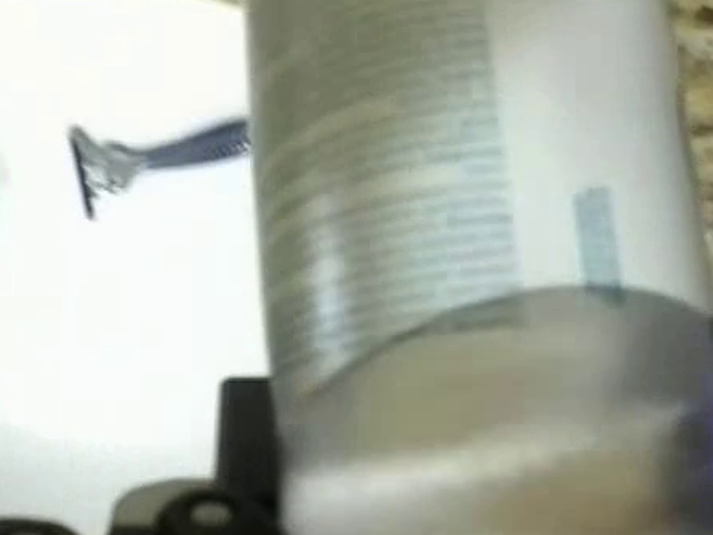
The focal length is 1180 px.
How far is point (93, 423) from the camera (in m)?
0.496
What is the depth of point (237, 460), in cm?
13.8
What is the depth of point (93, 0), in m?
0.307
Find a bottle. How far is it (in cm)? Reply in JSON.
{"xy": [513, 455], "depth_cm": 12.3}
